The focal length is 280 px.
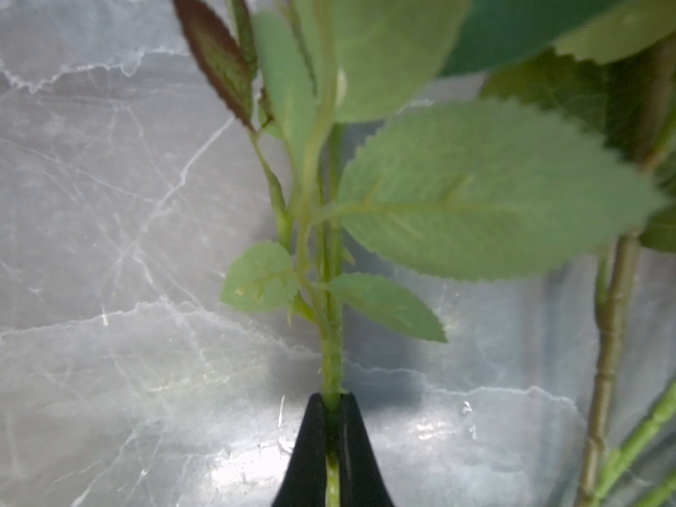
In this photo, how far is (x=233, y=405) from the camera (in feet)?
0.340

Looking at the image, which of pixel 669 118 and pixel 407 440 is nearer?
pixel 669 118

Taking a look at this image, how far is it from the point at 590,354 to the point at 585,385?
10 mm

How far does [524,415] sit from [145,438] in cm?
13.6

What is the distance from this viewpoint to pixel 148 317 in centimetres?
10.1

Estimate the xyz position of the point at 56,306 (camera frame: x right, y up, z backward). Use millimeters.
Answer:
(-102, -18, -102)

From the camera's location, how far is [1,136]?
0.315 ft

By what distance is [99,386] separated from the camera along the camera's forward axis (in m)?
0.104

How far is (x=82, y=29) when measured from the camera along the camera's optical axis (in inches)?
3.61

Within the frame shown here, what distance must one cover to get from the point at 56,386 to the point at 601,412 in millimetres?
194

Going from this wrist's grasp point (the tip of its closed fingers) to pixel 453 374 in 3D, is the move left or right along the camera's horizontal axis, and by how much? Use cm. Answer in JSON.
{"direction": "right", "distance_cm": 4.3}

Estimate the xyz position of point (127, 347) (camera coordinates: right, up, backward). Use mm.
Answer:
(-76, -32, -103)

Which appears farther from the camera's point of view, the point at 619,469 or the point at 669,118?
the point at 619,469

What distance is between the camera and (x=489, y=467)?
0.103 m

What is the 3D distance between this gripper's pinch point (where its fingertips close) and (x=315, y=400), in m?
0.010

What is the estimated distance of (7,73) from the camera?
0.094m

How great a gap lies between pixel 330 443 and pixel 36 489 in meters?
0.119

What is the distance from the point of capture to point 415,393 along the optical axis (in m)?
0.101

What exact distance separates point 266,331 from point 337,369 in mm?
28

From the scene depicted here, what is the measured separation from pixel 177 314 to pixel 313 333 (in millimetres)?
49

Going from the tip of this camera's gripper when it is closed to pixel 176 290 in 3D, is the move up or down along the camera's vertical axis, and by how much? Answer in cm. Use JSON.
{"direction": "up", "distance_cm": 3.6}

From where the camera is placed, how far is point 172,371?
0.103 metres

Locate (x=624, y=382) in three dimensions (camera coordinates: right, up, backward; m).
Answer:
(0.096, -0.040, -0.098)

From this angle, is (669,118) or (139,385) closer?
(669,118)

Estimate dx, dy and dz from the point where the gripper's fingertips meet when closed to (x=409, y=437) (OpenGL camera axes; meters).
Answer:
(0.028, -0.013, -0.007)
